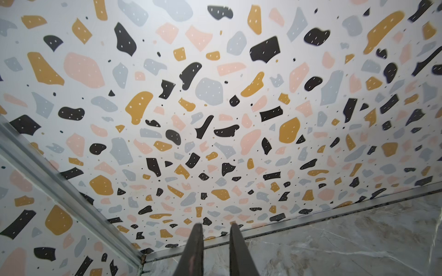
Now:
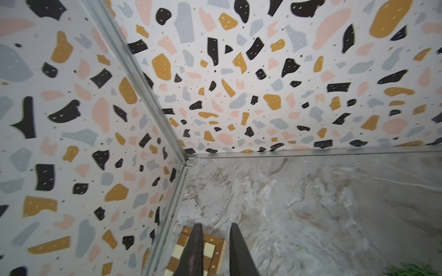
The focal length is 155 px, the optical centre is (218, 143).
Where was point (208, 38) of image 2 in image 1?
[147, 159]
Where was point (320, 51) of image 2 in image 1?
[247, 155]
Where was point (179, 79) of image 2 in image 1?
[123, 192]
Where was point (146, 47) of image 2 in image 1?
[81, 173]
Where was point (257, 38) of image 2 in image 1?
[193, 153]
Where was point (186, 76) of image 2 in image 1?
[129, 188]
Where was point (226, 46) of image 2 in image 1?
[166, 162]
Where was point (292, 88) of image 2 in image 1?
[234, 182]
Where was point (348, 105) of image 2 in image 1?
[285, 186]
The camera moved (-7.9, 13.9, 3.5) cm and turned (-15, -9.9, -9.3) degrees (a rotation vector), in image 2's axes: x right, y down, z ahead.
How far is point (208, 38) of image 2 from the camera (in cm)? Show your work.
Match in image 1: (147, 159)
Lens distortion: small, but non-square pixels can throw off triangulation
Depth: about 36.1 cm
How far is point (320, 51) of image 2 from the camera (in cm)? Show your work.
Match in image 1: (247, 155)
Lens distortion: small, but non-square pixels can throw off triangulation
Depth: about 34.8 cm
